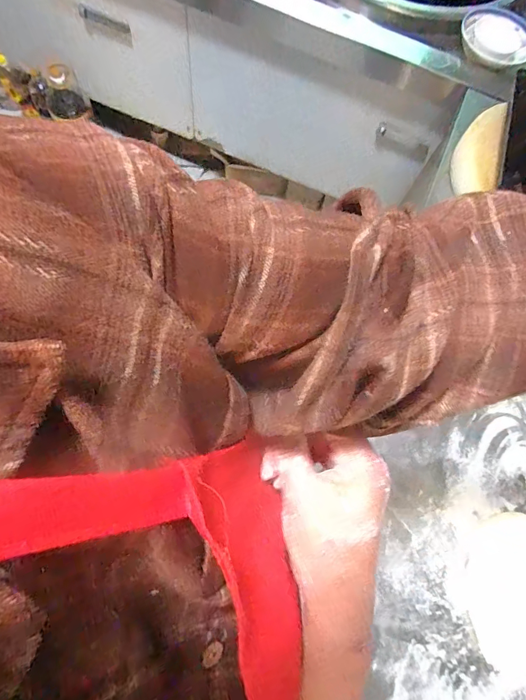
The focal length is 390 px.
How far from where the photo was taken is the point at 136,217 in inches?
5.12

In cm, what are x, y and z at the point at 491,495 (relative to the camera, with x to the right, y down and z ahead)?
(37.9, 24.1, 65.3)

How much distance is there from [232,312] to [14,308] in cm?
7.0

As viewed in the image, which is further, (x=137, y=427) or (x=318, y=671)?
(x=318, y=671)

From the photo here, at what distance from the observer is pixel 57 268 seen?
0.113 m

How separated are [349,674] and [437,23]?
1.438 meters

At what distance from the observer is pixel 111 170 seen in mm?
127

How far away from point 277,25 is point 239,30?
12.3cm

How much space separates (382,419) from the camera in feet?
0.606

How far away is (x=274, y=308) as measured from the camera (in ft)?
0.491

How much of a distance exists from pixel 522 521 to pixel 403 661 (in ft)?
0.940

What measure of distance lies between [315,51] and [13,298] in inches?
51.91

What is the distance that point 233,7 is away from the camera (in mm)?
1080

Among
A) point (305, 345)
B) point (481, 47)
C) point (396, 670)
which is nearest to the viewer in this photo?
point (305, 345)

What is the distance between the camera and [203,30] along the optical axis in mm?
1173

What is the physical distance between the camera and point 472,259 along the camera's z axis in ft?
0.556

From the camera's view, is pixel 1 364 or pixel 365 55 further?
pixel 365 55

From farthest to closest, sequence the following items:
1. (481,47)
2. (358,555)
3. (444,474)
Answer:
(481,47) > (444,474) > (358,555)

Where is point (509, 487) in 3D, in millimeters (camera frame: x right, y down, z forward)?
(413, 230, 661)

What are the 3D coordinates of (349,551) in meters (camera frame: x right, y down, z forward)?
(0.042, 0.098, 0.192)

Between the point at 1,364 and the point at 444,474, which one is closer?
the point at 1,364

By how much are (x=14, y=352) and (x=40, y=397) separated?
16 mm

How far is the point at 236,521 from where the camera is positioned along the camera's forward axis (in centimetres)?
18.8
